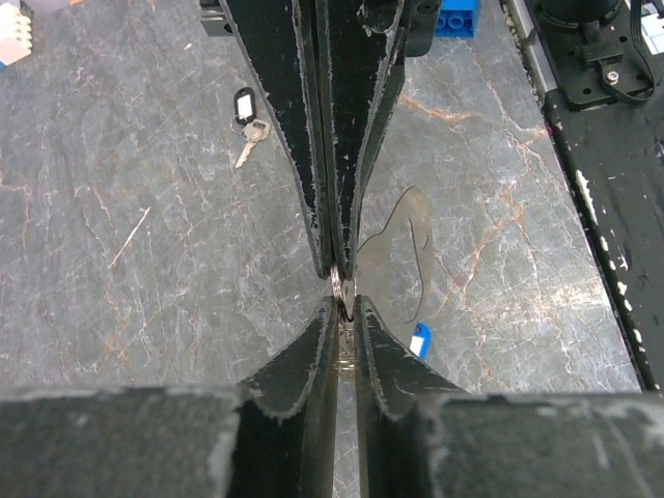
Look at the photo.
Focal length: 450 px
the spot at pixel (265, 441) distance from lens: 3.8 cm
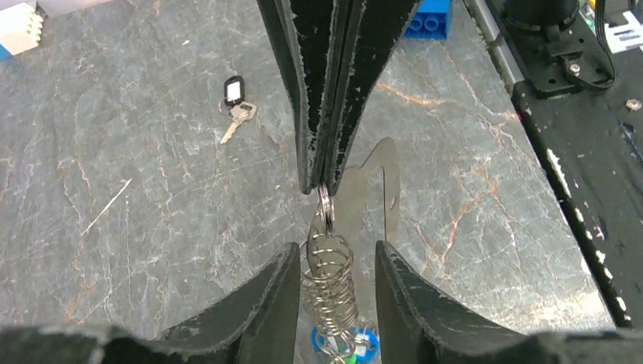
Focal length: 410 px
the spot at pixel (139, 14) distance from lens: 58.4 cm
